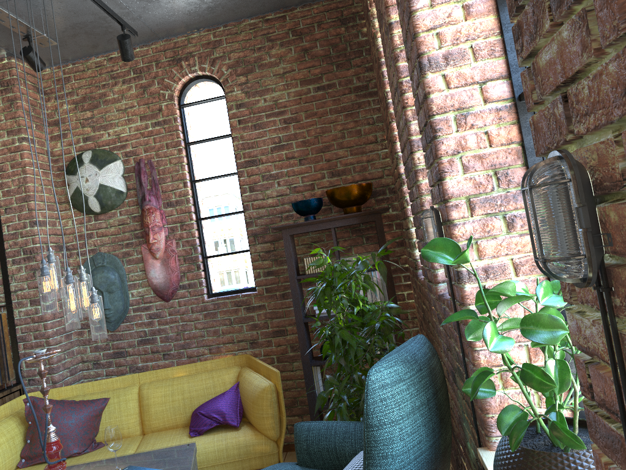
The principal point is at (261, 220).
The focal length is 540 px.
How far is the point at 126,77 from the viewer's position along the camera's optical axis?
14.4ft

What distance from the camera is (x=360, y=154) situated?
3990 millimetres

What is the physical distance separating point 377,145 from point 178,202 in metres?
1.59

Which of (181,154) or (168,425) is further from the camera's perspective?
(181,154)

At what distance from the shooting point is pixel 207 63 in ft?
13.9

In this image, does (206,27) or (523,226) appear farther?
(206,27)

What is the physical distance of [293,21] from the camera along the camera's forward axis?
4115 millimetres

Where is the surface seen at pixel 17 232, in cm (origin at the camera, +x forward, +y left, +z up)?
(412, 187, -9)

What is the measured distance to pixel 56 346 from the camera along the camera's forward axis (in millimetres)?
4110

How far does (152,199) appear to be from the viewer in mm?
4192

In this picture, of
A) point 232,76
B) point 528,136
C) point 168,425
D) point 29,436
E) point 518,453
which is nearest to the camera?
point 518,453

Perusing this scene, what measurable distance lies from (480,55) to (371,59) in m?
2.42

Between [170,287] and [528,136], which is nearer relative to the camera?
[528,136]

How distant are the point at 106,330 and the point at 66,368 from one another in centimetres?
170

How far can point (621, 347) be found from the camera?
57cm

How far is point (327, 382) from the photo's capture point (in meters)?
2.91

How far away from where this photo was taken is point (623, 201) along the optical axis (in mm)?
534

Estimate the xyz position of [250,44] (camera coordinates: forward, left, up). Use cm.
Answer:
(417, 9, 136)

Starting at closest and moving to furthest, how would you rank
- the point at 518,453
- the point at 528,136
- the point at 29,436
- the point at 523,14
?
the point at 523,14
the point at 518,453
the point at 528,136
the point at 29,436

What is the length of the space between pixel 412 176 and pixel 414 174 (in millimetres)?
101

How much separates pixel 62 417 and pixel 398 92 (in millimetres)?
2916

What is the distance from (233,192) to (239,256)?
0.51 metres

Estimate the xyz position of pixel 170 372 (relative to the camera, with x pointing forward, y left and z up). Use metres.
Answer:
(4.06, 0.69, -1.14)
